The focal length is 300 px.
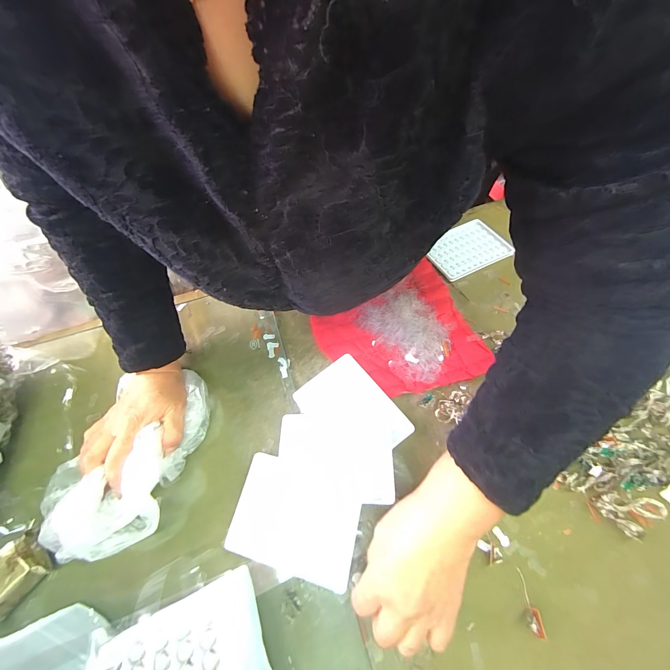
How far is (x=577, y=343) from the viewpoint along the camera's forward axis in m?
0.197

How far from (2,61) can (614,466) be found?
0.532 metres

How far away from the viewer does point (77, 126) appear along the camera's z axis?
14.3cm

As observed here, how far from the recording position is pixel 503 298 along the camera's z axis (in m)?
0.457

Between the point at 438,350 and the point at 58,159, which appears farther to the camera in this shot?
the point at 438,350

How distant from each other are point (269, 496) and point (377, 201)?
12.13 inches

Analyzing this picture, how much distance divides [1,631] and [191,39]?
502 millimetres

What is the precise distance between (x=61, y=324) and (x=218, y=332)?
435 mm

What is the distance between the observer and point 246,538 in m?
0.299

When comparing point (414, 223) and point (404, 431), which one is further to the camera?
point (404, 431)

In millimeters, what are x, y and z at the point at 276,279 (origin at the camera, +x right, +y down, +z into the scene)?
(-41, -38, 205)

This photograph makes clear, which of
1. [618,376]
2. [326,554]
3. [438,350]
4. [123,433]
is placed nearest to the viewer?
[618,376]

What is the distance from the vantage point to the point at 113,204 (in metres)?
0.168

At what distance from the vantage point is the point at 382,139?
0.448ft

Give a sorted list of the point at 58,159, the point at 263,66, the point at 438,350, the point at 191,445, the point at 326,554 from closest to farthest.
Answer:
the point at 263,66 < the point at 58,159 < the point at 326,554 < the point at 191,445 < the point at 438,350

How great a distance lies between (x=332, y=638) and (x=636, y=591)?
0.953 ft

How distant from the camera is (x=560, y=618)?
271 mm

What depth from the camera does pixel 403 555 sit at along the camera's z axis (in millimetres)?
229

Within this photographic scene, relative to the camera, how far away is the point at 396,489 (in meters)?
0.316

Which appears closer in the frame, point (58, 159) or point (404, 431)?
point (58, 159)

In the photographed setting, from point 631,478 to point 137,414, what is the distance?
0.517m

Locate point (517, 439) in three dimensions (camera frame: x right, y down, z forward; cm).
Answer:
(12.8, 7.4, 20.9)

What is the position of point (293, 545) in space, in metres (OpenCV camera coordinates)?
(-0.041, 0.208, 0.294)
